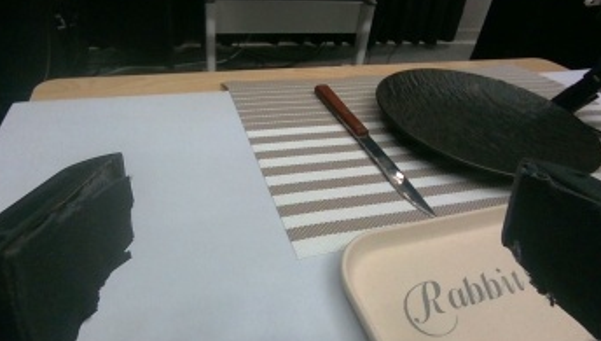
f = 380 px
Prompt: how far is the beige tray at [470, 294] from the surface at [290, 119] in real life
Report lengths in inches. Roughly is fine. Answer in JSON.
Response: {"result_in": 9}

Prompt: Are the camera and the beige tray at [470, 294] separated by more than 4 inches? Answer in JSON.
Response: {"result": true}

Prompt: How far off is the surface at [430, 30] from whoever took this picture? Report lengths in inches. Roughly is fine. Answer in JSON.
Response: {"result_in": 100}

